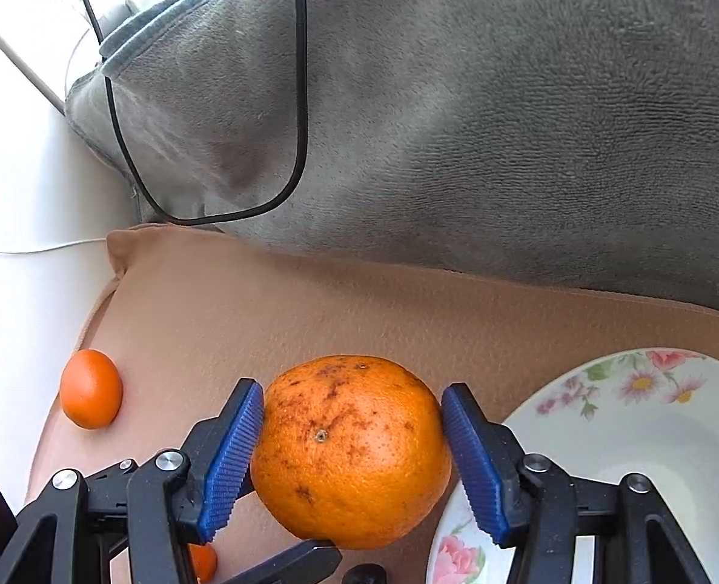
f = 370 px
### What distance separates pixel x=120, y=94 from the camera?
16.5 centimetres.

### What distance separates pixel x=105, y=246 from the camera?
36.7 centimetres.

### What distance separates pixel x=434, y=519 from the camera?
15.6 centimetres.

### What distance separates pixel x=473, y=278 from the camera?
19.7 centimetres.

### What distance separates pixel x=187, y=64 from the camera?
13.4 centimetres.

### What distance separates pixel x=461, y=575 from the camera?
11.9 centimetres.

